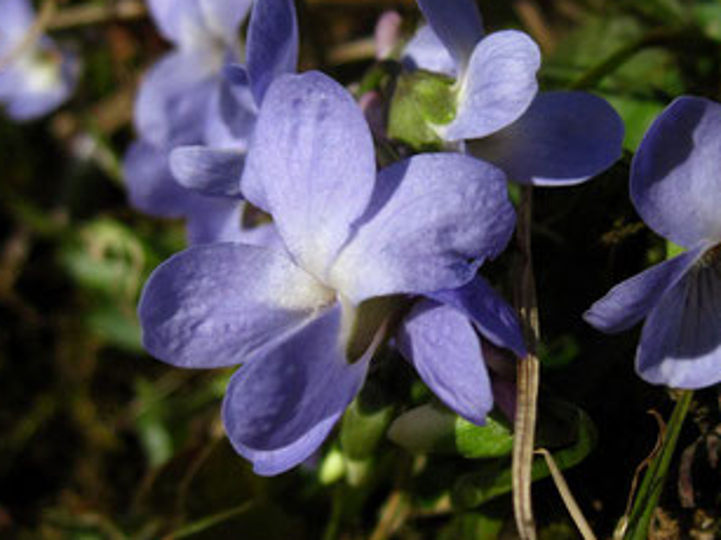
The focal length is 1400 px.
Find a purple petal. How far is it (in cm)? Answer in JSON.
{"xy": [311, 165], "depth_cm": 7.6}
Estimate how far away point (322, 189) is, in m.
0.076
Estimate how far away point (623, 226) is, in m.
0.090
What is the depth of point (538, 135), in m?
0.082
